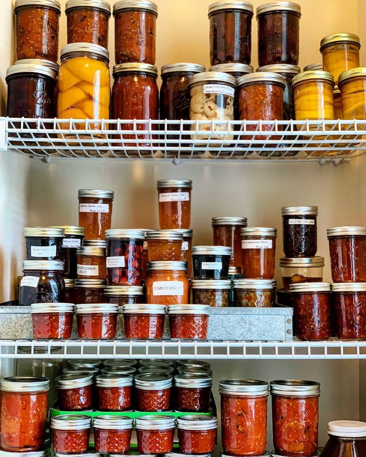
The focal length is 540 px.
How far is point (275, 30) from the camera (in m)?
1.393
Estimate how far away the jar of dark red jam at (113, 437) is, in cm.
114.2
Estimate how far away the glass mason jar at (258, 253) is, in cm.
129.9
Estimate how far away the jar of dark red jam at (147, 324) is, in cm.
113.1
